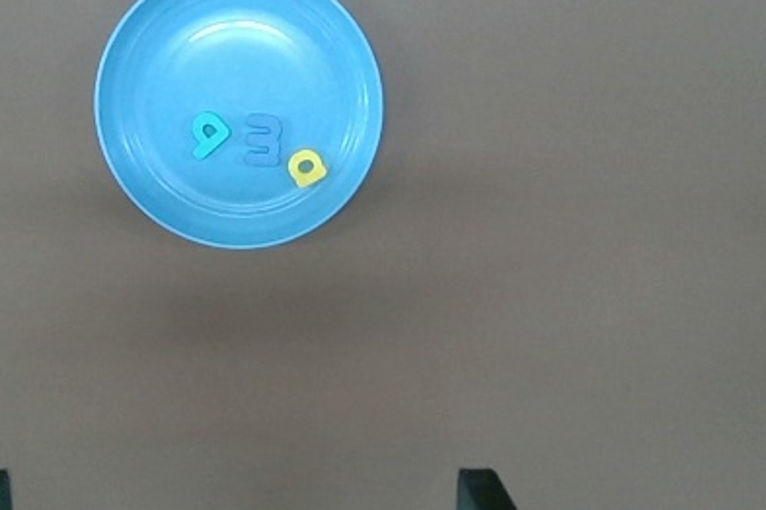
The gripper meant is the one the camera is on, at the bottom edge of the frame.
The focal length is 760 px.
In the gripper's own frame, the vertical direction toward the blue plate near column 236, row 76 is up.
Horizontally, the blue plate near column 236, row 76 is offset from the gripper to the left.
